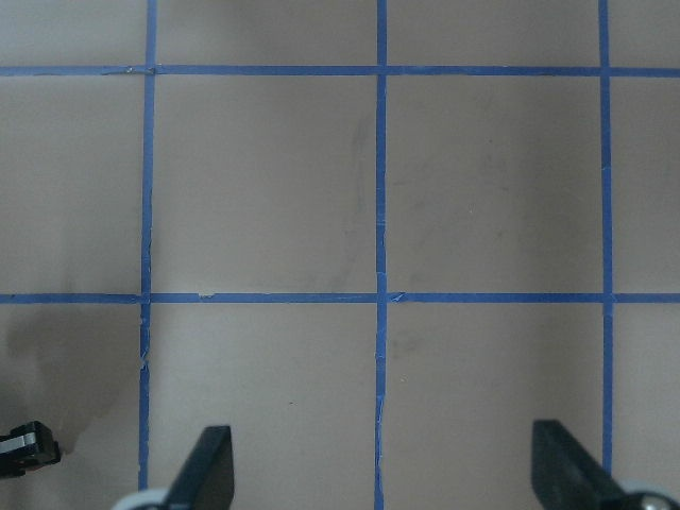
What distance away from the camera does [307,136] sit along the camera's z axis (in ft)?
1.679

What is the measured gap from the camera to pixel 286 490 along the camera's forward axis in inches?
19.92

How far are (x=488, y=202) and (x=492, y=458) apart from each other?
0.265 meters

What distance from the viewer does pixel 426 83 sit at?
0.514 m

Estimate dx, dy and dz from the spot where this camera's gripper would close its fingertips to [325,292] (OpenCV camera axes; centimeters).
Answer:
(-2.9, -2.0, 34.9)

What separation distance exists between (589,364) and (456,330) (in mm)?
143

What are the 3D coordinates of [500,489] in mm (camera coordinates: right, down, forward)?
(165, 241, 508)

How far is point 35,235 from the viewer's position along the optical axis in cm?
50.7

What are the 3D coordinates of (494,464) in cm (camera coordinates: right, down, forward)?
(15.8, 21.5, 50.9)

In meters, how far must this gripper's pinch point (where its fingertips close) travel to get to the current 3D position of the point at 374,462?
0.381

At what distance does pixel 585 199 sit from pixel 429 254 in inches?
6.83

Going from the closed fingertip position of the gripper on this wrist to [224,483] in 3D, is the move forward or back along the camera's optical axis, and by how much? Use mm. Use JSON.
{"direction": "back", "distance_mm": 24}

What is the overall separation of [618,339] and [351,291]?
283 millimetres

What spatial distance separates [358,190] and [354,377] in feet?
0.634

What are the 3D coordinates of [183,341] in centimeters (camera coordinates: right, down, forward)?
(-16.2, 8.7, 50.7)

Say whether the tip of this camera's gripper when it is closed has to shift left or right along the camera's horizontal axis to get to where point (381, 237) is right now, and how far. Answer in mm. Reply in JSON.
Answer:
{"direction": "right", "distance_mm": 30}

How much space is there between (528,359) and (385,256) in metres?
0.183

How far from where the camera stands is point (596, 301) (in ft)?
1.681

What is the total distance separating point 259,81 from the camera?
1.681 ft

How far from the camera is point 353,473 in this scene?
0.507 meters

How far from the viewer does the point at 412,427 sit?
509mm

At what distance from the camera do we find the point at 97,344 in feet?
1.658
